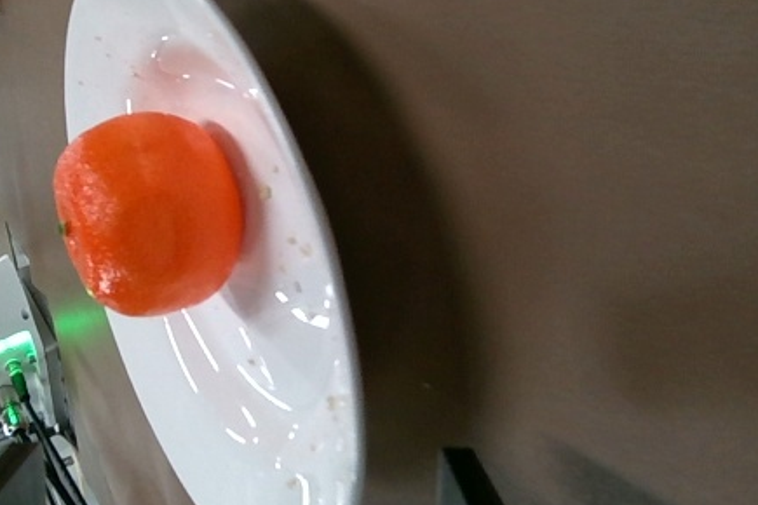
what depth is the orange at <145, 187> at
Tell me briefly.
Roughly 8.5 inches from the viewpoint.
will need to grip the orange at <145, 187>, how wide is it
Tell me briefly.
It measures about 2.5 inches.
